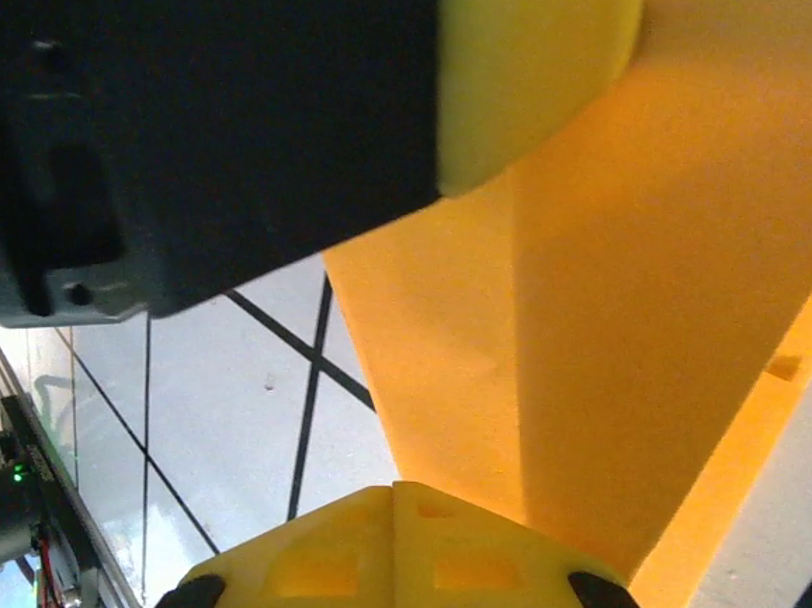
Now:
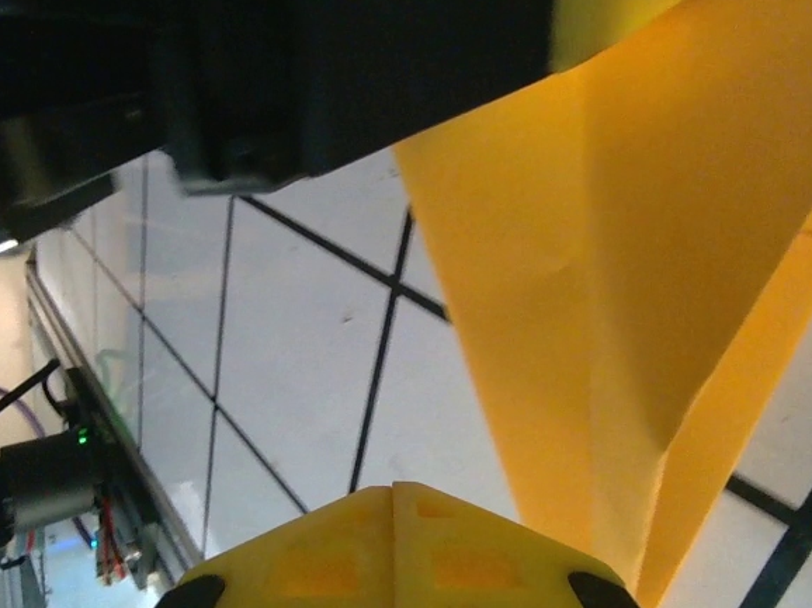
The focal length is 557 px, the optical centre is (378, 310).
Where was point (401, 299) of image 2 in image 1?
[322, 375]
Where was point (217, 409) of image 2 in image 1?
[148, 460]
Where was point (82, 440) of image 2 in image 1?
[17, 477]
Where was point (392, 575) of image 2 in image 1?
on the gripper
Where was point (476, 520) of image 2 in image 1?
on the gripper
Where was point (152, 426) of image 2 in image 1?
[88, 466]
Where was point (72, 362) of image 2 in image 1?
[8, 390]
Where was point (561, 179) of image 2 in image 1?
[478, 270]
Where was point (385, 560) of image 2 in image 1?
on the gripper
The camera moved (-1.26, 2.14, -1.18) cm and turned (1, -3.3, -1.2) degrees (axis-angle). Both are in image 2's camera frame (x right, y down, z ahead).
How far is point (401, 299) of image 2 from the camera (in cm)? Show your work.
In image 1: (322, 375)
Lens distortion: small
Corrected for the turn = (322, 375) rotated by (-1, 3.3, 1.2) degrees = (353, 384)
Parallax in y = 384 - 299 = 85 px
Pixels from centre = 384 - 310 = 74 px
Depth = (focal length * move down - pixels from centre * move ahead) / parallax = (557 * 2.14 - 74 * (-1.18)) / 85 = (1191.98 - (-87.32)) / 85 = 1279.3 / 85 = 15.1 cm
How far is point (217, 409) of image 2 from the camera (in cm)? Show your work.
In image 1: (148, 460)
Lens distortion: small
Corrected for the turn = (148, 460) rotated by (-1, 3.3, 1.2) degrees = (181, 463)
Parallax in y = 463 - 409 = 54 px
Pixels from centre = 463 - 310 = 153 px
Depth = (focal length * move down - pixels from centre * move ahead) / parallax = (557 * 2.14 - 153 * (-1.18)) / 54 = (1191.98 - (-180.54)) / 54 = 1372.52 / 54 = 25.4 cm
